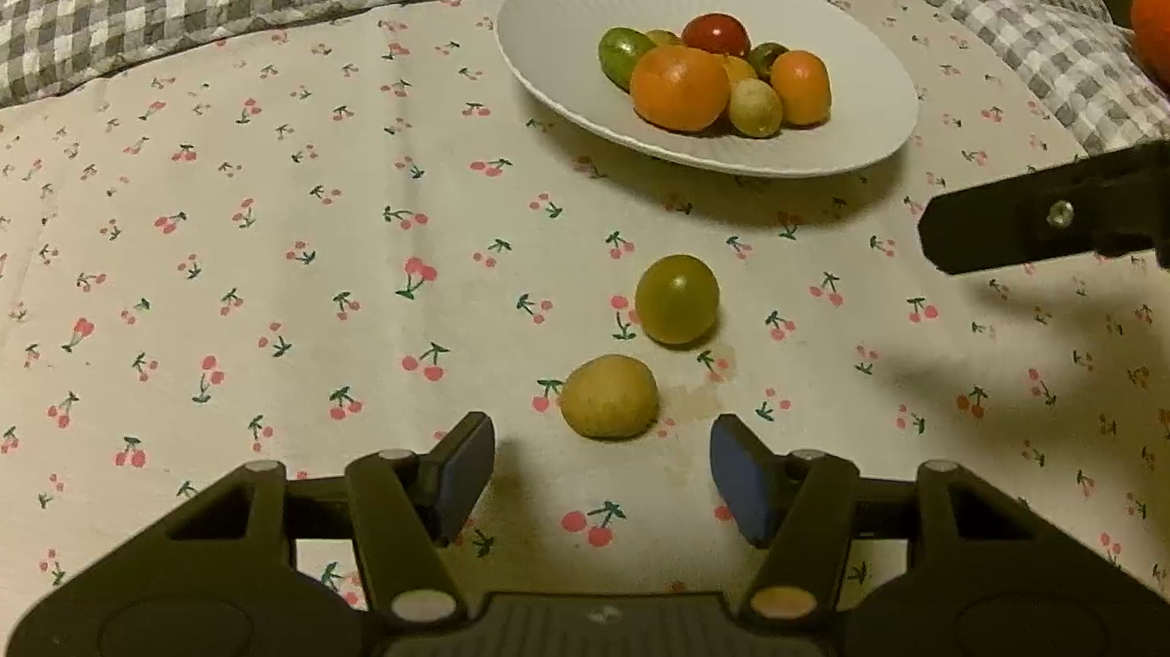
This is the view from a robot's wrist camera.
Q1. Tell me how wide the green fruit at pixel x=676, y=298 is. Tell me briefly.
A1. Probably around 27 mm.

Q2. Which one is closer to the lens, the green fruit at pixel x=676, y=298 or the red tomato at pixel x=713, y=32, in this image? Answer in a sentence.
A2. The green fruit sits closer.

Q3. What distance is the white ribbed plate from the camera at? Tell me briefly.
A3. About 293 mm from the camera.

